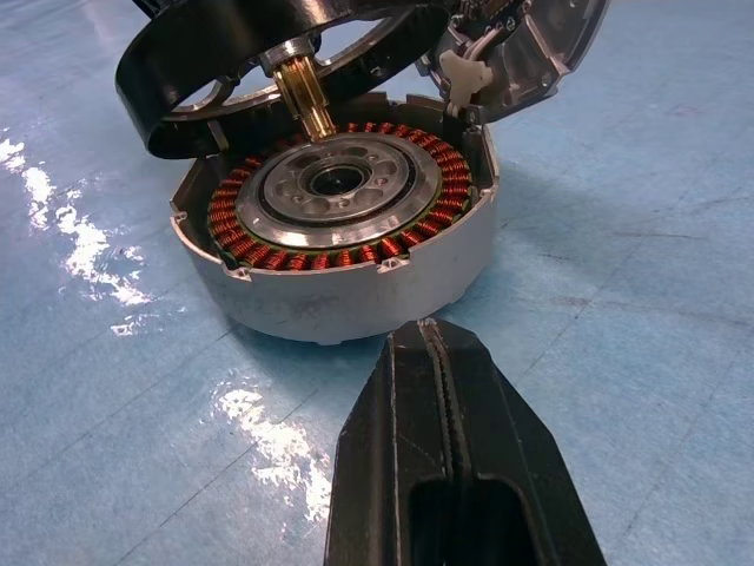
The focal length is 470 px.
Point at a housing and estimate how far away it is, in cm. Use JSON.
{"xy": [343, 230], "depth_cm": 12.6}
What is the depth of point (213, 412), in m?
0.125
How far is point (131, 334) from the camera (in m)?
0.148
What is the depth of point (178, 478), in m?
0.113
